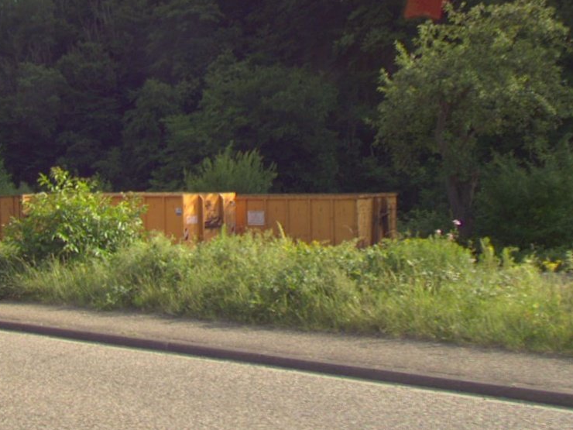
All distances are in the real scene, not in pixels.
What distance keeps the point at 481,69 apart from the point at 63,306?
18020mm

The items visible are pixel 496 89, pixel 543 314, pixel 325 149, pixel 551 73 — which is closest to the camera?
pixel 543 314

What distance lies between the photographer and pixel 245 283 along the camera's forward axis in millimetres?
8943

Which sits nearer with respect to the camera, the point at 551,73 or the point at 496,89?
the point at 496,89

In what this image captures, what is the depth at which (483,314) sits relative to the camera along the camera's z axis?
7.88 meters

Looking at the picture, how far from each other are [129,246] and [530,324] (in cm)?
526

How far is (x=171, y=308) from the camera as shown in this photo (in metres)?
8.84

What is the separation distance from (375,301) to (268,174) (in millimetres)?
23400

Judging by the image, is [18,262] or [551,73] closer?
[18,262]

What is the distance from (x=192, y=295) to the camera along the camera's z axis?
9076 millimetres

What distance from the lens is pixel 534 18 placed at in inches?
1002

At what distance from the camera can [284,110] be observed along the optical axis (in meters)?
78.3

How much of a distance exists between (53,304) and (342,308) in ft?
12.3

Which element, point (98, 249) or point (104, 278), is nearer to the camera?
point (104, 278)

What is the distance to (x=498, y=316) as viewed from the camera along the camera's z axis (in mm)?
7914

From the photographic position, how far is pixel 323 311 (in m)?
8.41

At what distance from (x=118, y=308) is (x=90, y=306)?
1.38ft

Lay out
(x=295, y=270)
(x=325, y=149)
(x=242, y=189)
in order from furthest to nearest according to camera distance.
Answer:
(x=325, y=149)
(x=242, y=189)
(x=295, y=270)

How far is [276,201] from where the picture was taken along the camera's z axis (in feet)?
78.3

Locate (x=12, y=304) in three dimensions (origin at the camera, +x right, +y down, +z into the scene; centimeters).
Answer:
(-355, 116, 966)

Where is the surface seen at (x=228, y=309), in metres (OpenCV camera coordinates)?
(-0.66, 1.03, 8.77)

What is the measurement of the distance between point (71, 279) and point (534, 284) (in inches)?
216

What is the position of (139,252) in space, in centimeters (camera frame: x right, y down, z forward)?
(-226, 57, 1183)
